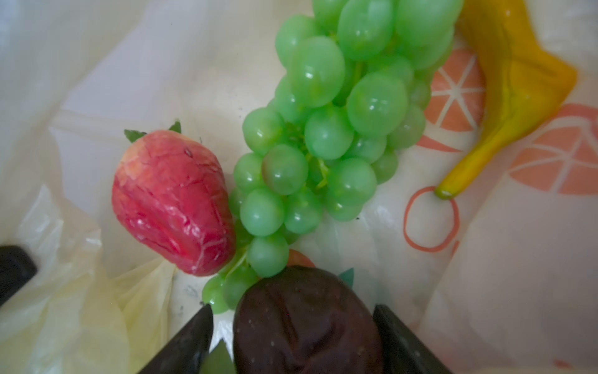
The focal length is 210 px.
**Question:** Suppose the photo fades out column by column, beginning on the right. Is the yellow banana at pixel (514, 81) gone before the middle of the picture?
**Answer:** yes

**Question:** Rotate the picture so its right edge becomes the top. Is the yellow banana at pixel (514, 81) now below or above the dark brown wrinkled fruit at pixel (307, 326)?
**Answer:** above

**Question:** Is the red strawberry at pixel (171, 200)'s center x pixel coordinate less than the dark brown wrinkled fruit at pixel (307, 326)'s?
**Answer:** yes

